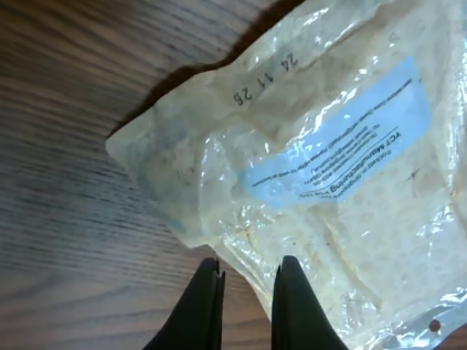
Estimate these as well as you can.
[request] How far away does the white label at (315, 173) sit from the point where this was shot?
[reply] about 12.8 cm
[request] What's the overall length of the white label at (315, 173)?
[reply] about 7.1 cm
